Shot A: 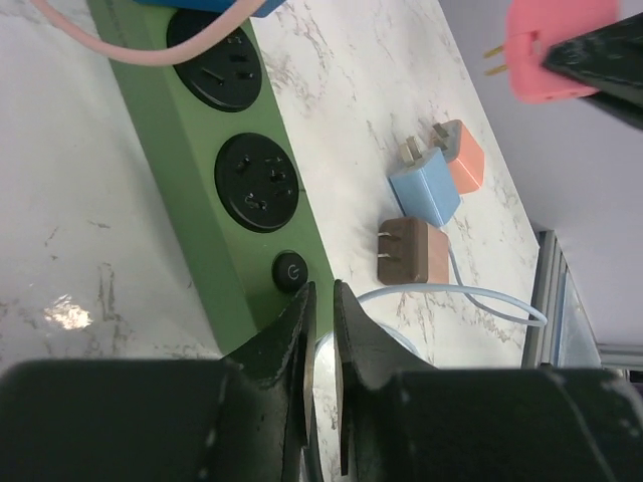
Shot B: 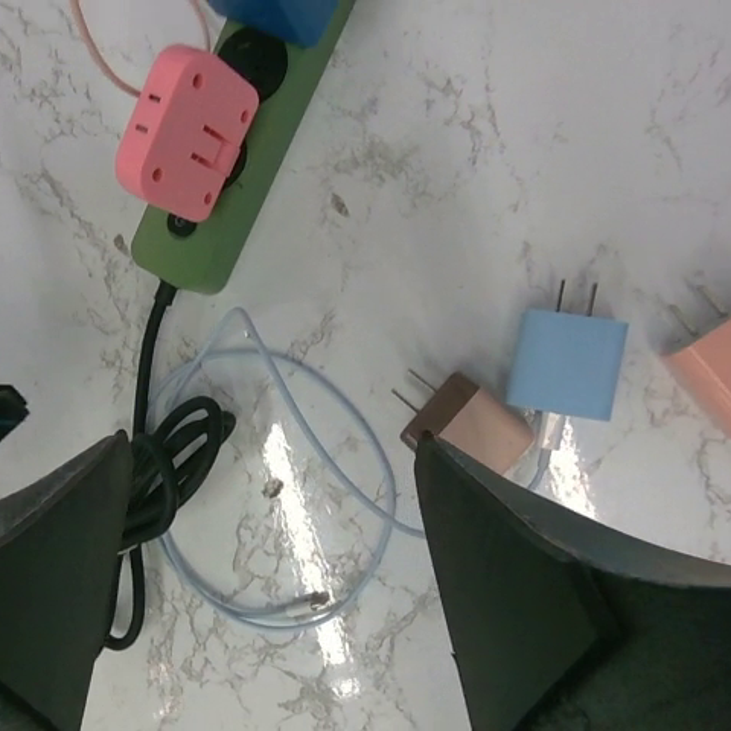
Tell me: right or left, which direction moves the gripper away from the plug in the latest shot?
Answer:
right
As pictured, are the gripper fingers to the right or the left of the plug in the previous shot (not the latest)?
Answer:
left
